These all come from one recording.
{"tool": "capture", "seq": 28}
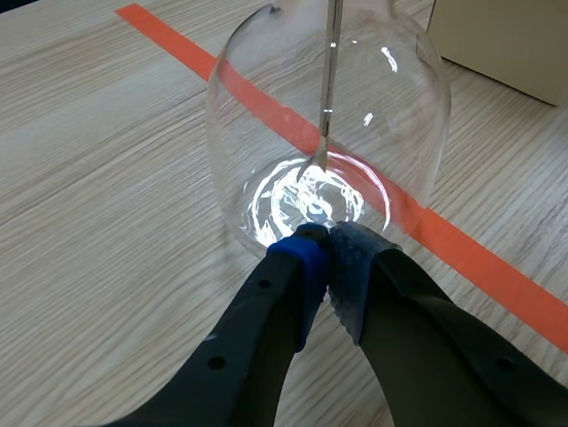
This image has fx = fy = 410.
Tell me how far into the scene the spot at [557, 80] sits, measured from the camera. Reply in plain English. The camera is 230 mm from the spot at [557, 80].
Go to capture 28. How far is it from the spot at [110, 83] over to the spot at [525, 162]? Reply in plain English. Estimated: 257 mm.
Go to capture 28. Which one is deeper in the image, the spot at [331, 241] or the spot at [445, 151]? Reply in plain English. Farther: the spot at [445, 151]
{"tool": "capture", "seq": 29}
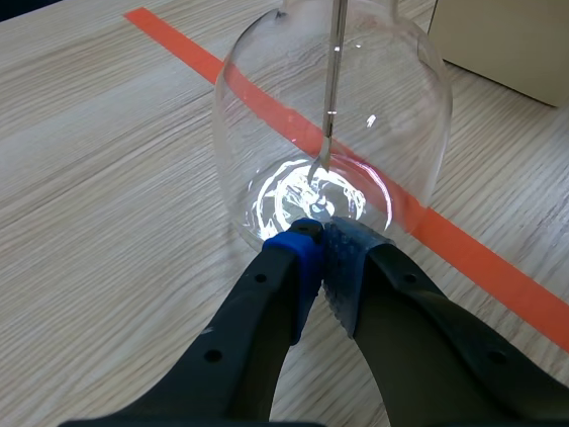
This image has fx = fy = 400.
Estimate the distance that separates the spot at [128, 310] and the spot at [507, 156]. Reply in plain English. They're about 210 mm apart.
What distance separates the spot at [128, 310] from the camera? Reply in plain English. I'd say 173 mm.
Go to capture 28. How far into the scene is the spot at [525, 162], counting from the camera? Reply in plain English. Somewhere near 214 mm.
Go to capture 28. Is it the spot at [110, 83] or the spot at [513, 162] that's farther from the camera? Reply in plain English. The spot at [110, 83] is the more distant one.
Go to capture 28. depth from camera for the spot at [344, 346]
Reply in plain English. Estimated at 159 mm.
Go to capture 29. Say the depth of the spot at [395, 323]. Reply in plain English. The camera is 90 mm from the spot at [395, 323].
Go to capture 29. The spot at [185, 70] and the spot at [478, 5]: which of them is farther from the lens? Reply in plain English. The spot at [185, 70], it's more distant.
